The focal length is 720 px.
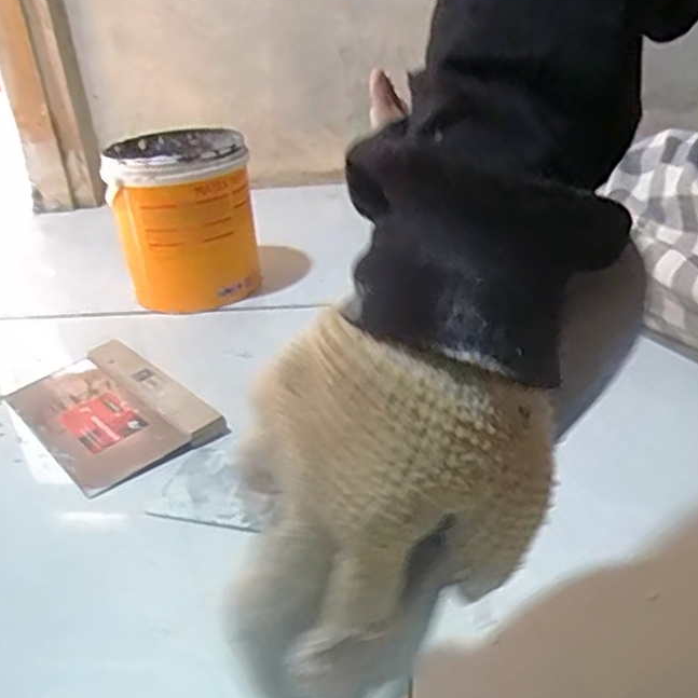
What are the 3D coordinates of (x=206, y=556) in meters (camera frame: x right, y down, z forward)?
(-0.089, 0.129, 0.441)

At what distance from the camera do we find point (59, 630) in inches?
15.39

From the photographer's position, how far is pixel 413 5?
41.82 inches

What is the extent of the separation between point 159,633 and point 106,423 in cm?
23.8

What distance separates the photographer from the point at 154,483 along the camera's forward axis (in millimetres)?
512

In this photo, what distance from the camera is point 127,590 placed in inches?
16.39

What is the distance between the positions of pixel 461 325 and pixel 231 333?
54.8 cm

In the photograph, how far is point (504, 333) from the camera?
21.8 centimetres

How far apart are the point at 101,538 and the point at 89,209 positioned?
33.10 inches

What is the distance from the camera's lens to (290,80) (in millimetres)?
1086

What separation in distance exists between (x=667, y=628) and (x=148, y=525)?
31.6cm

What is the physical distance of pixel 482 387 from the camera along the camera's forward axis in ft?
0.716

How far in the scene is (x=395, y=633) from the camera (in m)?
0.257

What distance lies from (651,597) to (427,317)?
263 millimetres

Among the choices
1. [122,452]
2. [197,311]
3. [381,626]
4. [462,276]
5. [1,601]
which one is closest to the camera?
[462,276]

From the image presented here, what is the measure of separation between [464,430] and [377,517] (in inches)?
1.55

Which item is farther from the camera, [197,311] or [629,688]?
[197,311]

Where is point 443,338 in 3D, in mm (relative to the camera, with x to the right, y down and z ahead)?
(29, -3, 219)

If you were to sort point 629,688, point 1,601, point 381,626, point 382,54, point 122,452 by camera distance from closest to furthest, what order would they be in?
1. point 381,626
2. point 629,688
3. point 1,601
4. point 122,452
5. point 382,54

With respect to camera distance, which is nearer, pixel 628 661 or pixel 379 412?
pixel 379 412

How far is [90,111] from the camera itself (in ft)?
3.581

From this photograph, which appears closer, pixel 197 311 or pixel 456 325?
pixel 456 325

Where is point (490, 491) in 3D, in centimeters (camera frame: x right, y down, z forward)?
(4.4, 4.5, 22.5)
